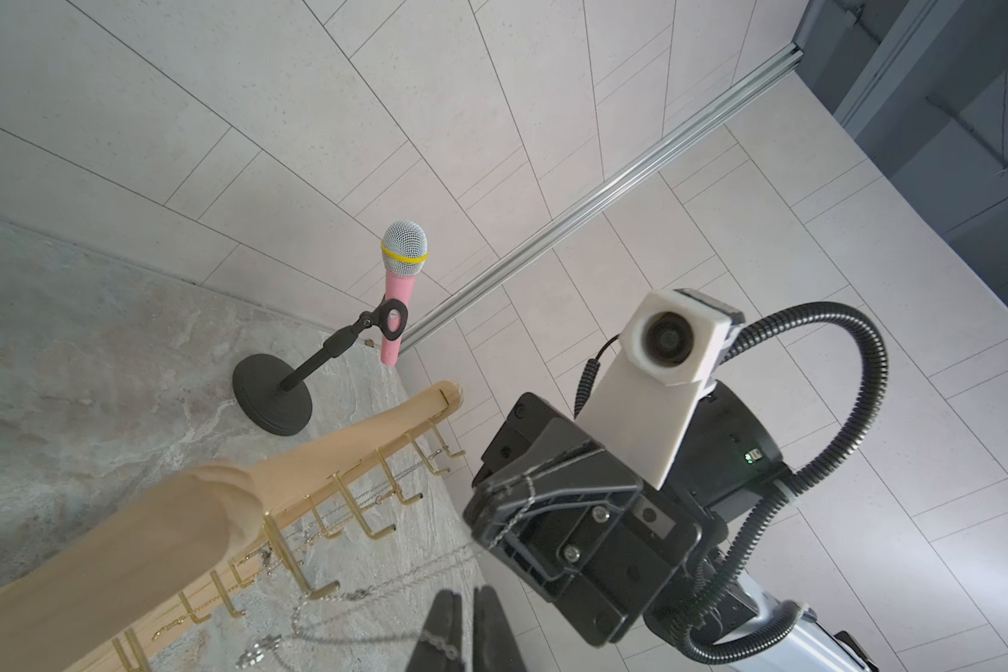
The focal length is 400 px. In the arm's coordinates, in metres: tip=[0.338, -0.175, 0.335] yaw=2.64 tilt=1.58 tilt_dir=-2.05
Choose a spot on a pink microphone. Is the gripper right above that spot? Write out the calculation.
Pink microphone: at (402, 289)
Going straight down, the gripper lands: below the picture
Offset right in the picture ≈ -0.023 m
Offset up in the picture ≈ 0.380 m
Picture right, in the arm's axes = (cos(yaw), sin(yaw)) = (cos(2.64), sin(2.64)) = (-0.877, 0.481)
Picture up, in the arm's axes = (-sin(yaw), cos(yaw)) = (-0.481, -0.877)
Move = offset right × picture right + offset up × picture up = -0.023 × (-0.877, 0.481) + 0.380 × (-0.481, -0.877) = (-0.163, -0.344) m
New position = tip + move = (0.338, -0.175) + (-0.163, -0.344) = (0.175, -0.519) m
Length of the move = √((-0.163)² + (-0.344)²) = 0.381 m
Lined up (within 0.02 m)? 0.381 ≥ 0.02, so no
